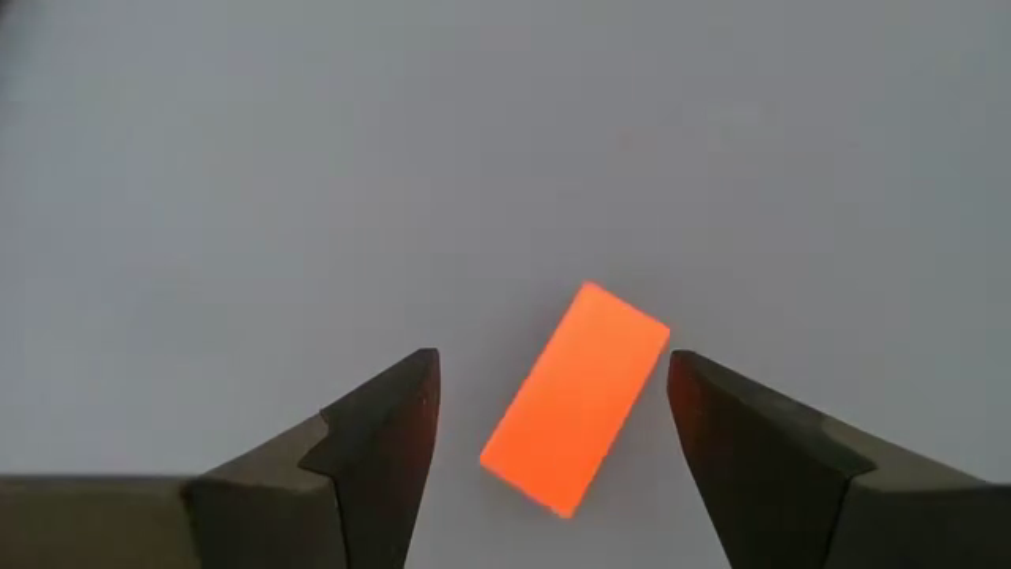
Hey, how wide's the salmon-red block?
3.0 centimeters wide.
Depth estimate for the salmon-red block, please.
That's 14.4 centimeters.
The salmon-red block, length end to end?
6.1 centimeters.
